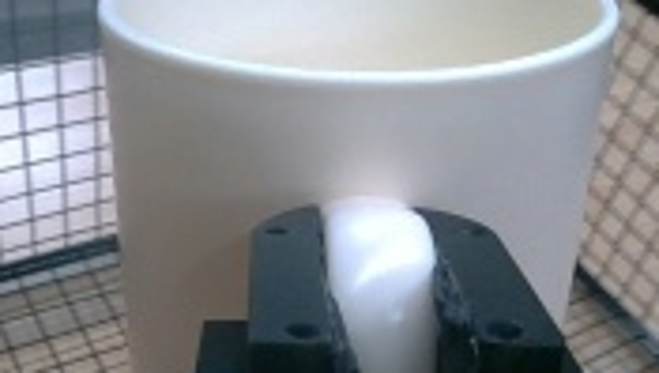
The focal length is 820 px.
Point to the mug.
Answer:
(355, 137)

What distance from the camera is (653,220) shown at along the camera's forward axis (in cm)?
42.6

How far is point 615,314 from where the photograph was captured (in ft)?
1.200

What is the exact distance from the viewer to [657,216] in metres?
0.423

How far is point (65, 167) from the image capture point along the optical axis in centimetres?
35.7

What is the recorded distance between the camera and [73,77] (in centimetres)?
42.8

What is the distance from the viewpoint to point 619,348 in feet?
1.150

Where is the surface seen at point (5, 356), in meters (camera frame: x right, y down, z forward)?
(-0.117, 0.061, 0.284)

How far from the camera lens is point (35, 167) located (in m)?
0.368

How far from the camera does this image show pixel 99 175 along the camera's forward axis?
367mm
